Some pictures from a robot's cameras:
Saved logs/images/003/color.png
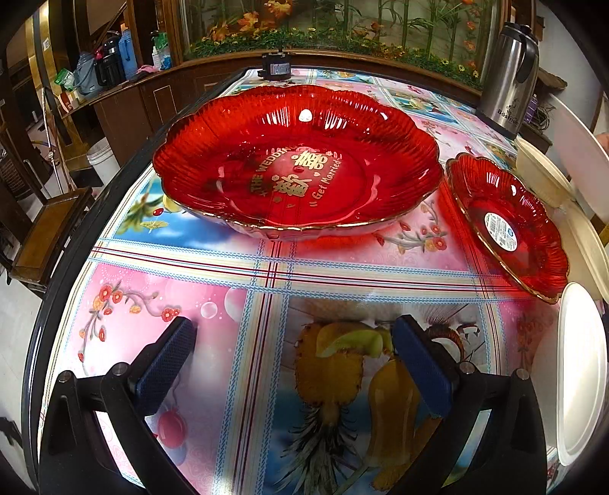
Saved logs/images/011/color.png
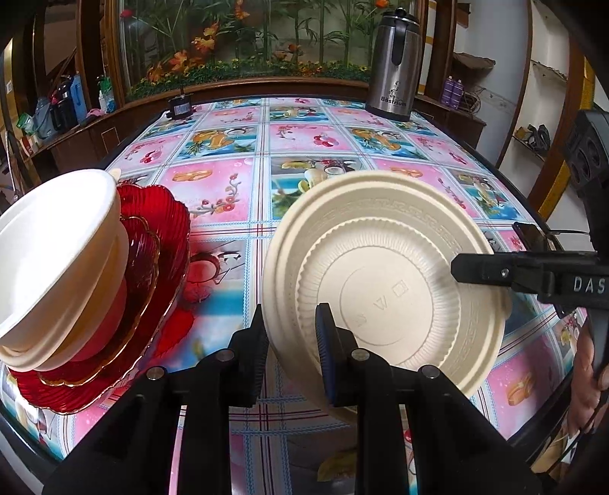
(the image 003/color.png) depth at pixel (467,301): 0.117 metres
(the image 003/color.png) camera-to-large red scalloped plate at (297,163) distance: 0.191 metres
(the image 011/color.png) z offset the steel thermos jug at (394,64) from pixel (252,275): 0.202 metres
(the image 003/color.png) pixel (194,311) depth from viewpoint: 0.117 metres
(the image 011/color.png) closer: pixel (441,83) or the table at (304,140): the table at (304,140)
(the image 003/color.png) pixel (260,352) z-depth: 0.106 metres
